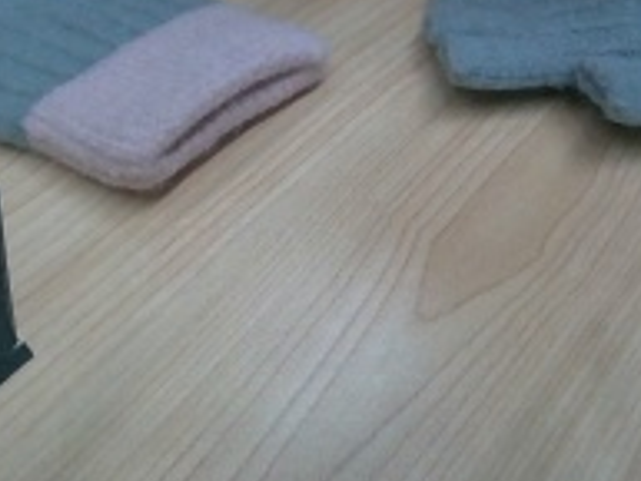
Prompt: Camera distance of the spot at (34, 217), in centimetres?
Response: roughly 18.9 centimetres

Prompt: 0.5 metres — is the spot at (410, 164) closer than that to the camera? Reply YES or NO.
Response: YES

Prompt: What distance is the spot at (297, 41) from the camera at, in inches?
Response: roughly 8.4 inches

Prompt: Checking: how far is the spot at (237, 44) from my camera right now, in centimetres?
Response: roughly 21.0 centimetres

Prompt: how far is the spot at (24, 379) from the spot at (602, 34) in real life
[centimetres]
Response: roughly 18.4 centimetres

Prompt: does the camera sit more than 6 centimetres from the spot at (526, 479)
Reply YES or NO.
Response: YES

